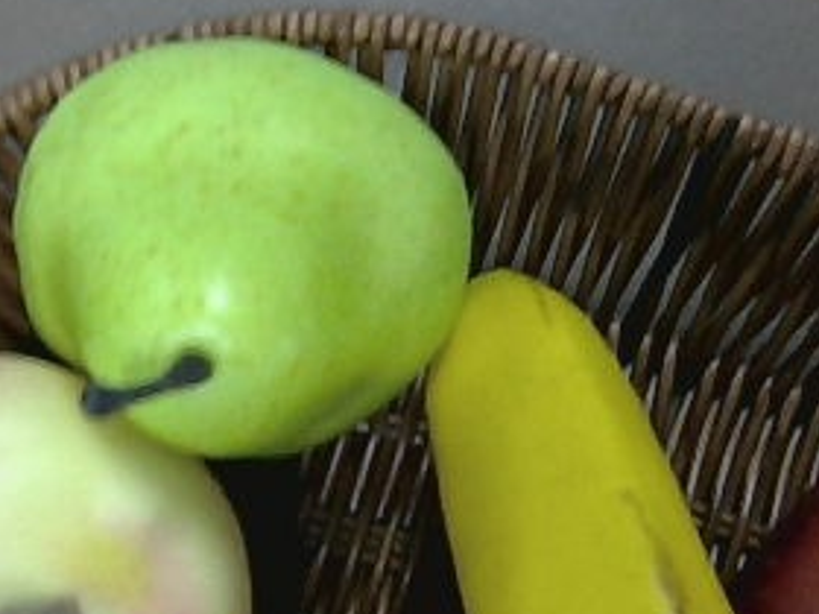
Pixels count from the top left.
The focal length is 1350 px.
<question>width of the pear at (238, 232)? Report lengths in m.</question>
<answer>0.074 m</answer>
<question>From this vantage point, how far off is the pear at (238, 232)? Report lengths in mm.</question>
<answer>196 mm</answer>
